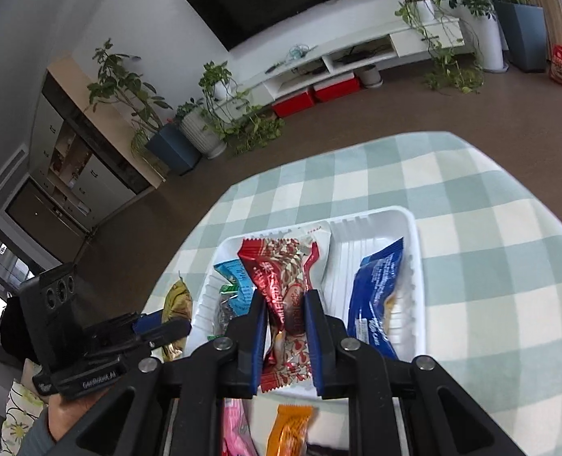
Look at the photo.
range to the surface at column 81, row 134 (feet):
7.3
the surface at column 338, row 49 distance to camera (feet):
4.3
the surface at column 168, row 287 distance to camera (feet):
1.4
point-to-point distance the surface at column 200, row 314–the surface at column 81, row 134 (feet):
11.0
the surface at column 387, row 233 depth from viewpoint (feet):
0.9
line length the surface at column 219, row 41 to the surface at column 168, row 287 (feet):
6.7
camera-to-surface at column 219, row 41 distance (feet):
5.2
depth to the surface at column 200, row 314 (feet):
1.0
